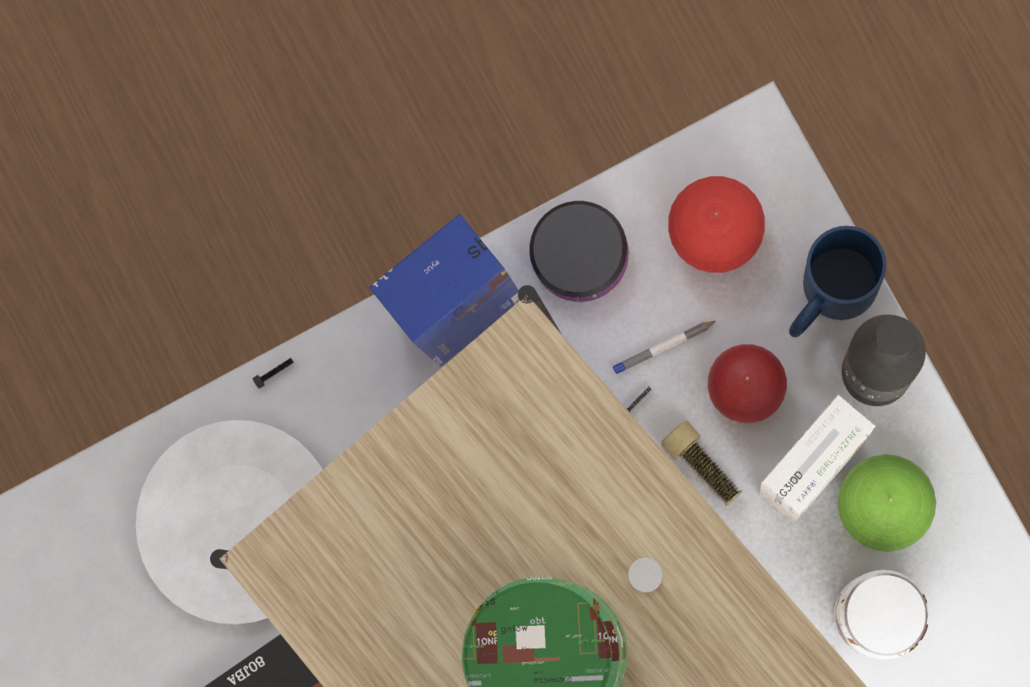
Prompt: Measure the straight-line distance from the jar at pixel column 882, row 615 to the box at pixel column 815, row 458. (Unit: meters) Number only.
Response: 0.14

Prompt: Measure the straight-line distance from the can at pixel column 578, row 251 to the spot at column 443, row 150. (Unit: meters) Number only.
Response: 0.93

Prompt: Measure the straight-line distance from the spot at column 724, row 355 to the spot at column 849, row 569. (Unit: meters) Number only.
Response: 0.21

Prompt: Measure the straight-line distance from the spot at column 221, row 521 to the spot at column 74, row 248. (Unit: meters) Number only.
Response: 1.00

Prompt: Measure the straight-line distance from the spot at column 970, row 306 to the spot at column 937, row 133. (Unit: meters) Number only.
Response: 0.22

